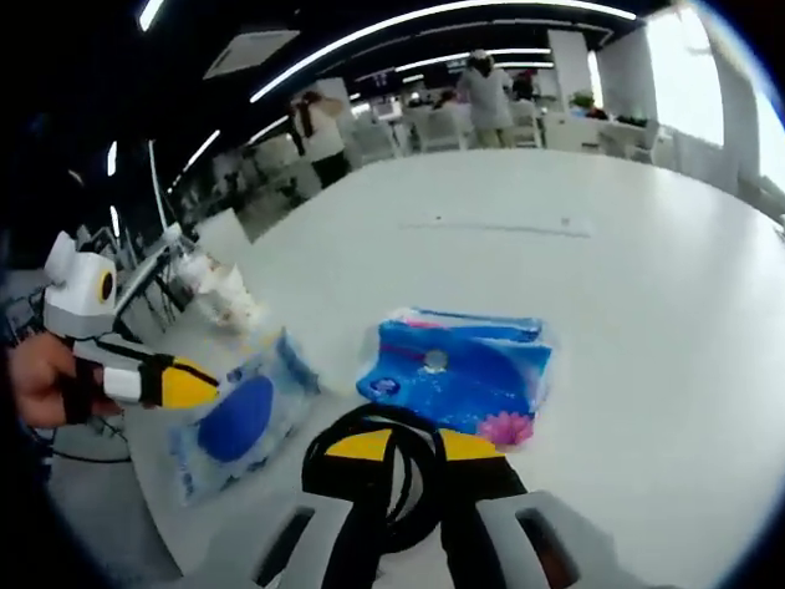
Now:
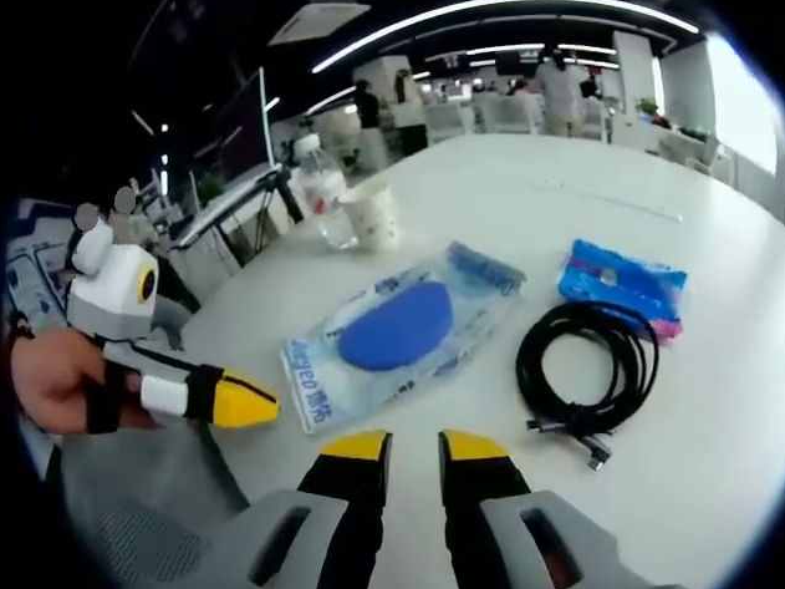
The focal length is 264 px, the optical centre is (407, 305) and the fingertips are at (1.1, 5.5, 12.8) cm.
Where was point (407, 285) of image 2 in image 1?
[247, 376]
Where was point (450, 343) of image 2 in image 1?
[263, 441]
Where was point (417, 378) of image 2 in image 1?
[239, 473]
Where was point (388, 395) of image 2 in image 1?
[222, 484]
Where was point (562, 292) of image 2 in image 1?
[362, 391]
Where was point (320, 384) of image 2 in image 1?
[188, 467]
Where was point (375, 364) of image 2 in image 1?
[218, 454]
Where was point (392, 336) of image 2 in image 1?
[230, 429]
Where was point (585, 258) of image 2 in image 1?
[397, 341]
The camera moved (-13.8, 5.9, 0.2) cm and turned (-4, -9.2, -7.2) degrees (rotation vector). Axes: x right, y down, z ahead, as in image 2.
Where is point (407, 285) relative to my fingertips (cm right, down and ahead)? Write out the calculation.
In image 1: (247, 376)
Lens distortion: too large to triangulate
Estimated depth ≈ 26.6 cm
Right of the camera = (x - centre x) · depth / focal length = (407 - 407) · 26.6 / 264 = 0.0 cm
Down from the camera = (y - centre y) · depth / focal length = (285 - 305) · 26.6 / 264 = -2.0 cm
From the fingertips = (right, down, depth) - fingertips = (0.0, -2.0, 26.6) - (1.1, 5.5, 12.8) = (-1.1, -7.5, 13.8) cm
Is that point where the fingertips would close? no
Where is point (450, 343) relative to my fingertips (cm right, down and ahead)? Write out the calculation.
In image 1: (263, 441)
Lens distortion: too large to triangulate
Estimated depth ≈ 20.0 cm
Right of the camera = (x - centre x) · depth / focal length = (450 - 407) · 20.0 / 264 = 3.3 cm
Down from the camera = (y - centre y) · depth / focal length = (343 - 305) · 20.0 / 264 = 2.9 cm
From the fingertips = (right, down, depth) - fingertips = (3.3, 2.9, 20.0) - (1.1, 5.5, 12.8) = (2.2, -2.6, 7.2) cm
Is that point where the fingertips would close? no
